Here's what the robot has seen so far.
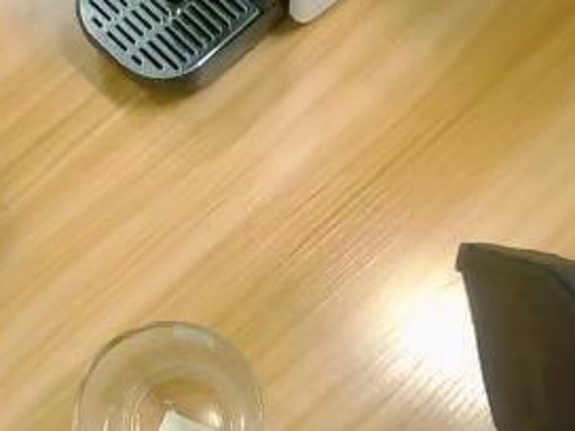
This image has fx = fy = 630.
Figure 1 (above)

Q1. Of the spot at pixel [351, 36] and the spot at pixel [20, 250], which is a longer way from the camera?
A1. The spot at pixel [351, 36]

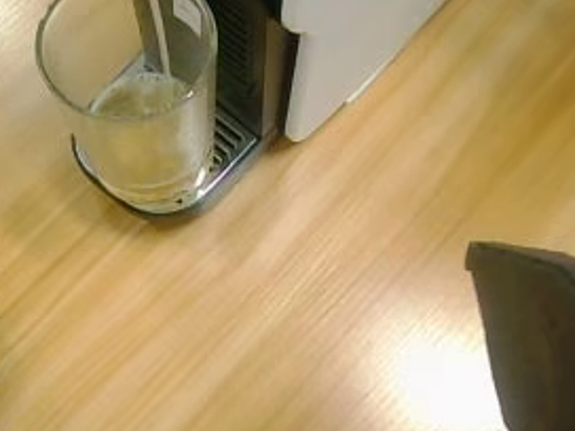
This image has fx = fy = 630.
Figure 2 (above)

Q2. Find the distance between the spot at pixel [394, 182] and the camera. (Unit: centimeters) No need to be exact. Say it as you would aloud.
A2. Thirty-seven centimetres

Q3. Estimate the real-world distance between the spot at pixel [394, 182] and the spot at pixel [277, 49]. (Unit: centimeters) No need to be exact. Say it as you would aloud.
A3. Twelve centimetres

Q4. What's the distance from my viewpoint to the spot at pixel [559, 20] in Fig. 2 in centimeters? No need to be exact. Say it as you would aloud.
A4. Forty-two centimetres

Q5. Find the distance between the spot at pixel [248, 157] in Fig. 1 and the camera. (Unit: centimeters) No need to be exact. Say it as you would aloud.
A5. Thirty-five centimetres

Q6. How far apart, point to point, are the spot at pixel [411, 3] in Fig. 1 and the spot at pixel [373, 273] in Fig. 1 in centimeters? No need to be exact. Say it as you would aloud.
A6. Sixteen centimetres

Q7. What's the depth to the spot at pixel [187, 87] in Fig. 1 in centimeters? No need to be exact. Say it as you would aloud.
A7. Thirty-five centimetres

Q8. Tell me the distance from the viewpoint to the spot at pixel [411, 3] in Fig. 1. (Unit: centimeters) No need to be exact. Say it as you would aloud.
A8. Thirty-nine centimetres

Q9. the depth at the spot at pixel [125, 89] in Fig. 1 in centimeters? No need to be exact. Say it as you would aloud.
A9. Thirty-six centimetres

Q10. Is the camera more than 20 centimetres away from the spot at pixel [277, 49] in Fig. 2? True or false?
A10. True

